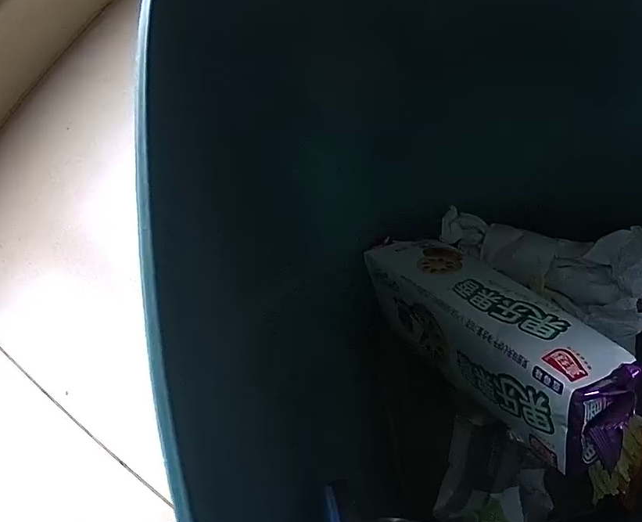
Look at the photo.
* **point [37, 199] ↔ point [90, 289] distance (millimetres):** 117
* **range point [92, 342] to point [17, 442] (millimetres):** 96
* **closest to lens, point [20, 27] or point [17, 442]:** point [17, 442]
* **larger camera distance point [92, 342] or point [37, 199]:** point [37, 199]
